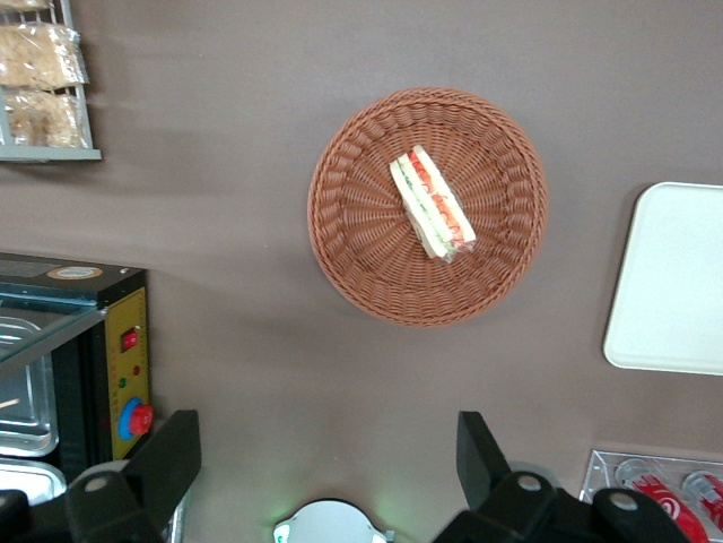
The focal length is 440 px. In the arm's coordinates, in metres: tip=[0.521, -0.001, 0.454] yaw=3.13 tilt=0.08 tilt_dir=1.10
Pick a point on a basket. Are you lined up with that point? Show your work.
Basket: at (369, 253)
Spot straight below the gripper: (365, 238)
Gap right in the image: about 0.006 m
Gap up in the image: about -0.021 m
Image right, in the arm's axes = (cos(yaw), sin(yaw)) = (cos(3.13), sin(3.13)) = (-1.000, 0.012)
Image up, in the arm's axes = (-sin(yaw), cos(yaw)) = (-0.012, -1.000)
Move = gap right * image right + gap up * image up = 0.006 * (-1.000, 0.012) + (-0.021) * (-0.012, -1.000) = (-0.006, 0.021) m
Goal = tip + move = (0.521, -0.001) + (-0.006, 0.021) = (0.515, 0.020) m
Distance to move = sqrt((-0.006)^2 + 0.021^2) = 0.022 m
Lined up (within 0.02 m)? 0.022 >= 0.02, so no
